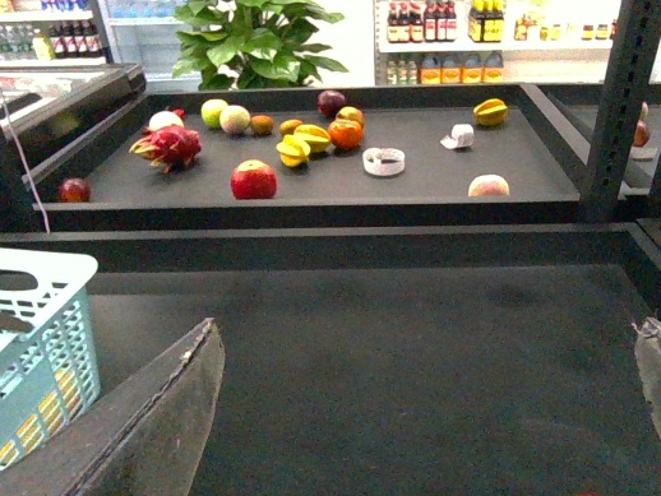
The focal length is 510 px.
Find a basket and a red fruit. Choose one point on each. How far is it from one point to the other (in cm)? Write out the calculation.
Basket: pixel (32, 380), depth ~ 49.4 cm
Red fruit: pixel (174, 144), depth ~ 119.7 cm
Offset across the image ~ 36.2 cm
Depth offset = 119.7 - 49.4 = 70.3 cm
Distance = sqrt(offset across the image**2 + depth offset**2) = sqrt(36.2**2 + 70.3**2) = 79.1 cm
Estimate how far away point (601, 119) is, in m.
0.826
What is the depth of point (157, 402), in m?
0.075
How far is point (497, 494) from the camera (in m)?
0.528
